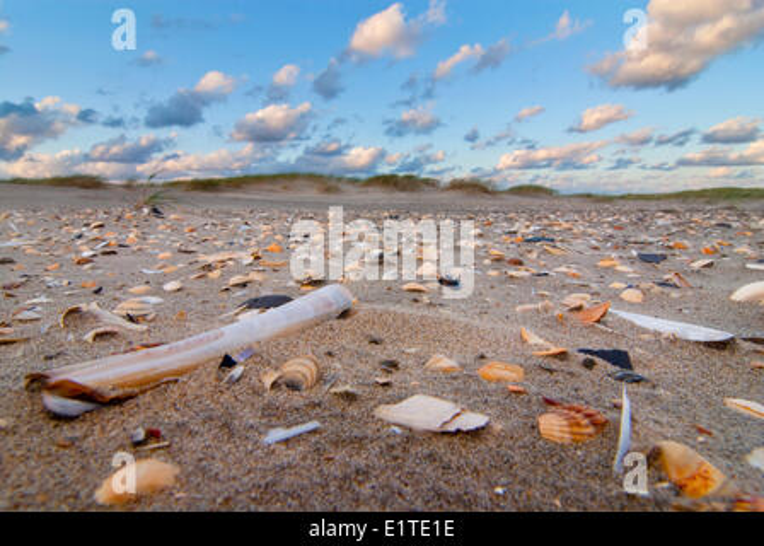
The longest side of the seashell located at (430,415) is approximately 4.0 centimetres.
In the real scene, the seashell located at (430,415) and the orange shell located at (689,470) are separated by 8.3 centimetres, point to point.
The object referred to as the scallop shell located at (142,482) is roughly 2.6 centimetres long.
The scallop shell located at (142,482) lies at a distance from the razor clam shell located at (195,347) of about 8.2 centimetres.
The range from the camera to the seashell located at (430,415) is 19.1 centimetres.
The orange shell located at (689,470) sits 16.8 centimetres from the camera.
